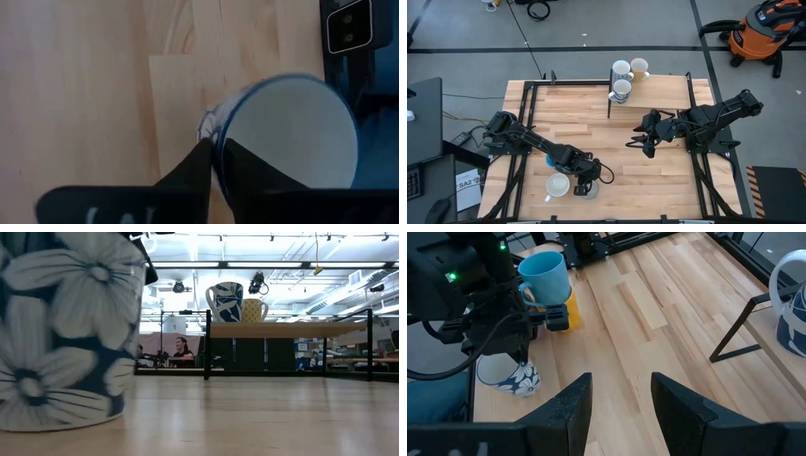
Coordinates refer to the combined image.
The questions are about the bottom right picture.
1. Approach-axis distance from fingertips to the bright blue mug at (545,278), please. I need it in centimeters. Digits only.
28.6
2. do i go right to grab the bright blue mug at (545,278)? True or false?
False
